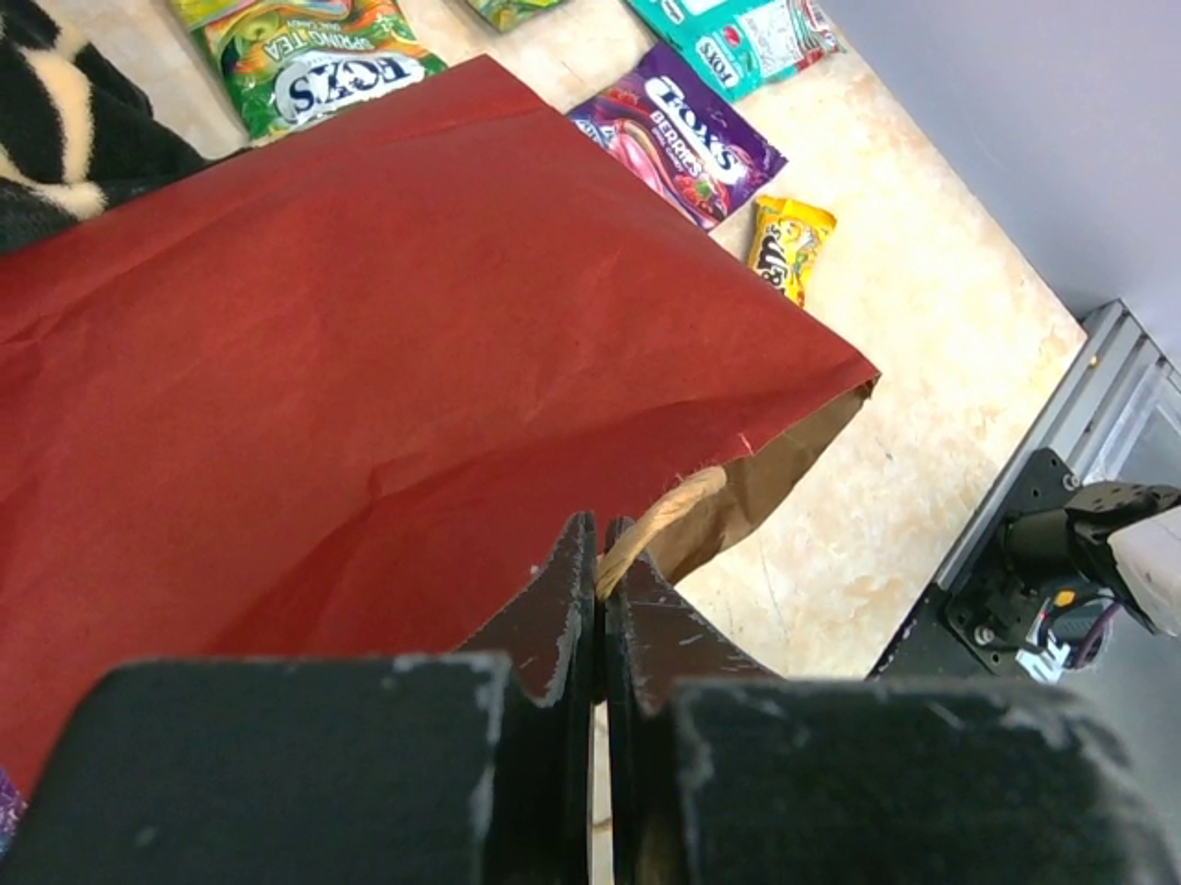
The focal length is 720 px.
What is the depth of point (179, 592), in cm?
22.1
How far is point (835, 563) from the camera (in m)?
0.506
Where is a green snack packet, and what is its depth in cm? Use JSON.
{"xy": [292, 59], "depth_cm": 41.4}
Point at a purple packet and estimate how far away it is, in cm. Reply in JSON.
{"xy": [657, 120], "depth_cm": 51.0}
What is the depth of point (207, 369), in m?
0.248
